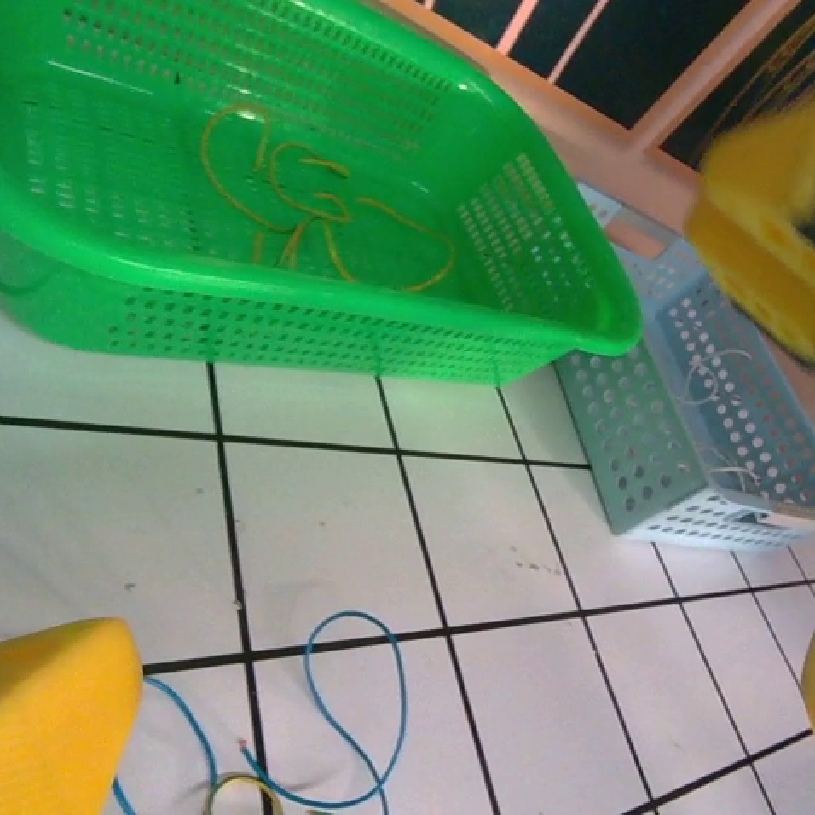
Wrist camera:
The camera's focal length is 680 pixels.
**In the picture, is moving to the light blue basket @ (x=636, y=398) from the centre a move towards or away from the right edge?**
Towards.

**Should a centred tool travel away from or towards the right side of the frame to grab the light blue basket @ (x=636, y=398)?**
Towards.

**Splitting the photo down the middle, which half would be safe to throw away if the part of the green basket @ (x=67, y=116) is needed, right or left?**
Right.

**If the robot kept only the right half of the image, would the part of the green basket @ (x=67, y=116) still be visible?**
No.

